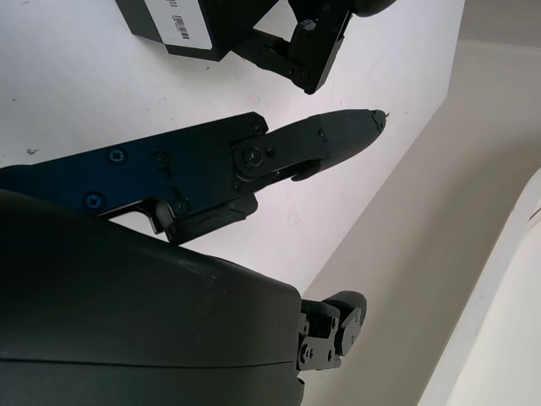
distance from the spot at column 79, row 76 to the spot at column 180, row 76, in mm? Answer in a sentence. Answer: The vector from the spot at column 79, row 76 to the spot at column 180, row 76 has a length of 78 mm.
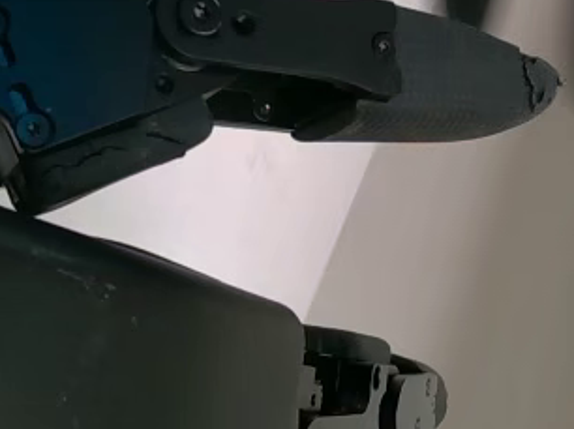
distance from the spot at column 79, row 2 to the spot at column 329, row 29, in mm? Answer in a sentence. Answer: The vector from the spot at column 79, row 2 to the spot at column 329, row 29 has a length of 33 mm.
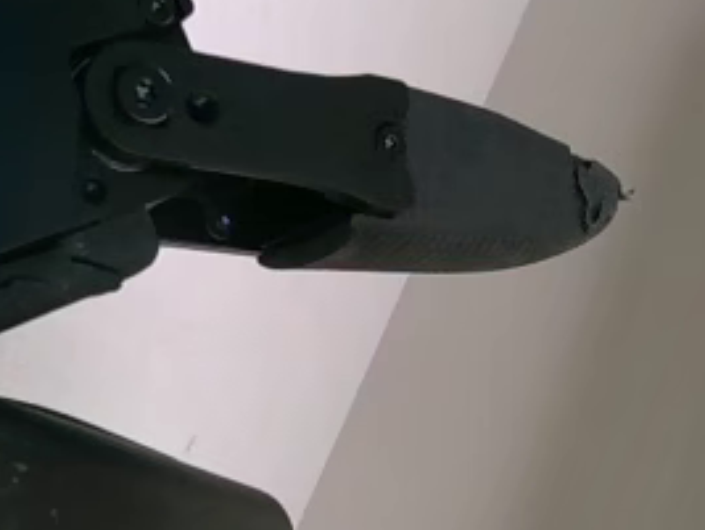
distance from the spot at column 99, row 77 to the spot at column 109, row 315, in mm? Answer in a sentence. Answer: The vector from the spot at column 99, row 77 to the spot at column 109, row 315 has a length of 353 mm.
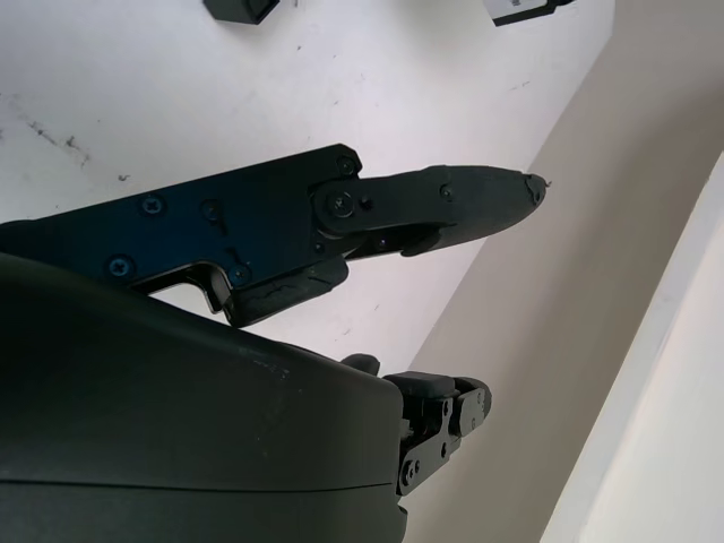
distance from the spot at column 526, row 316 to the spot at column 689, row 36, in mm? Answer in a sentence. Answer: The vector from the spot at column 526, row 316 to the spot at column 689, row 36 has a length of 666 mm.
